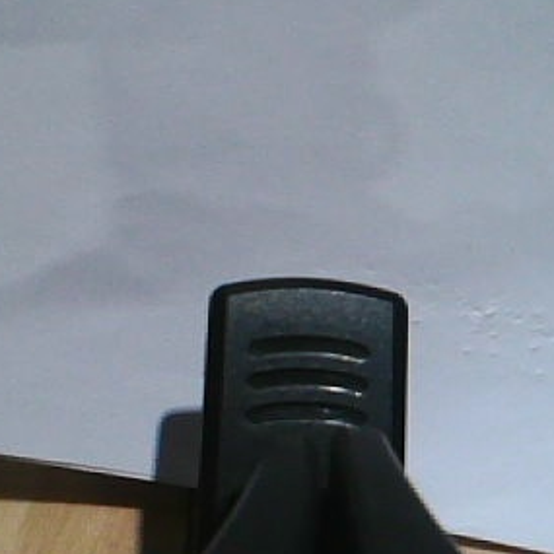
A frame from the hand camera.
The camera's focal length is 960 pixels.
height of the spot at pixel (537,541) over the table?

It's 0.0 inches up.

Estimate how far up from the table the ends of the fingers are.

The tips are 3.9 inches up.

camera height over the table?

It's 8.6 inches up.

